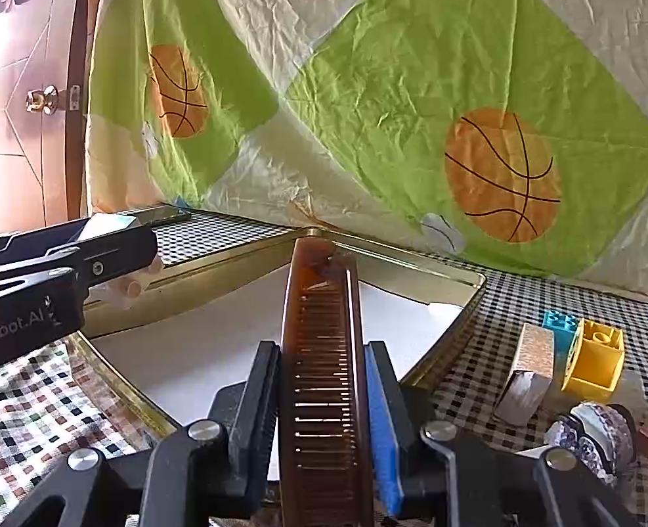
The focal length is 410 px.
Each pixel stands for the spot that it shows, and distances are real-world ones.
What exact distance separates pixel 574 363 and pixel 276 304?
0.238 meters

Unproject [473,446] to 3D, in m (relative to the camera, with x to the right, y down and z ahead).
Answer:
(0.031, 0.038, 0.073)

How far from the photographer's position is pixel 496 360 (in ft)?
0.985

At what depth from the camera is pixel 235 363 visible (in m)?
0.259

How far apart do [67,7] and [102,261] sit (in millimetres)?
836

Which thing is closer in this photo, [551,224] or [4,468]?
[4,468]

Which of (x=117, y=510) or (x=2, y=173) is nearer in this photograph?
(x=117, y=510)

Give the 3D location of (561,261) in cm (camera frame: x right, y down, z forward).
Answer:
(29.8, -0.1, 44.6)

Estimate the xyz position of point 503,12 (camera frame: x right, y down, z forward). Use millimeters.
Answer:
(219, -300, 382)

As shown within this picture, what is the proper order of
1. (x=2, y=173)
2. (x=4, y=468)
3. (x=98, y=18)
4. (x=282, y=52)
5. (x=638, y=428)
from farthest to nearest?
1. (x=2, y=173)
2. (x=98, y=18)
3. (x=282, y=52)
4. (x=638, y=428)
5. (x=4, y=468)

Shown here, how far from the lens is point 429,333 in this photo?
0.325 metres

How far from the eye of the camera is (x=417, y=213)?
51.3 cm

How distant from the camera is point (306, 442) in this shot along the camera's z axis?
10.1cm

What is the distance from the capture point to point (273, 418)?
97 millimetres

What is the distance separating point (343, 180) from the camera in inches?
21.63

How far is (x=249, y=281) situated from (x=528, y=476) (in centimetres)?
32.4

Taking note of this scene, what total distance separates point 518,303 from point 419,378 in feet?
0.861

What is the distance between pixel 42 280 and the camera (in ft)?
0.298

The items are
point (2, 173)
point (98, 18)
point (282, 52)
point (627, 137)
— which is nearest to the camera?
point (627, 137)

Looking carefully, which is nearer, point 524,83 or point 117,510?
point 117,510

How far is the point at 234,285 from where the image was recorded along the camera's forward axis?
355 millimetres

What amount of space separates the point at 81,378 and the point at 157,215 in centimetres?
42.8
